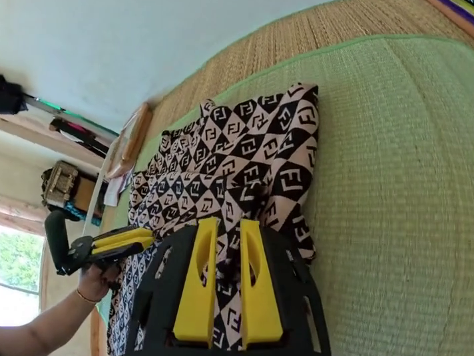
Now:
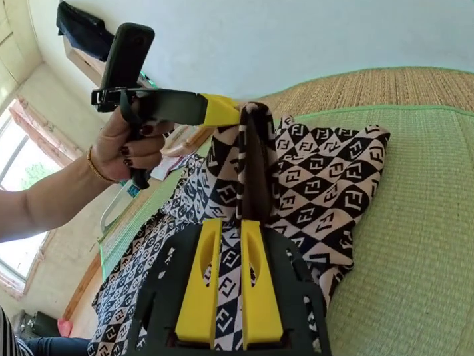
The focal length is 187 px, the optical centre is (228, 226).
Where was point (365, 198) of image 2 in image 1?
[305, 172]
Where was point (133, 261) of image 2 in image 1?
[121, 300]
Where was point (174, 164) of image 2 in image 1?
[120, 185]
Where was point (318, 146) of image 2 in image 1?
[246, 124]
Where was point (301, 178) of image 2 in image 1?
[237, 168]
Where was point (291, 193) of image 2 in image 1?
[231, 189]
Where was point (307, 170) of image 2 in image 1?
[241, 157]
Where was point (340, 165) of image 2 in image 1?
[274, 141]
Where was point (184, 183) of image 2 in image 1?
[134, 204]
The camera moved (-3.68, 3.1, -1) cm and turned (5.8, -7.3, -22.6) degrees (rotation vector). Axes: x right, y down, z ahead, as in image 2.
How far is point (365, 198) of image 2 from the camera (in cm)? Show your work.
Same point in image 1: (305, 172)
Lens distortion: too large to triangulate
Depth by eye: about 15.8 cm
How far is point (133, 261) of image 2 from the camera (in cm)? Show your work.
Same point in image 1: (121, 300)
Lens distortion: too large to triangulate
Depth by eye: about 43.4 cm
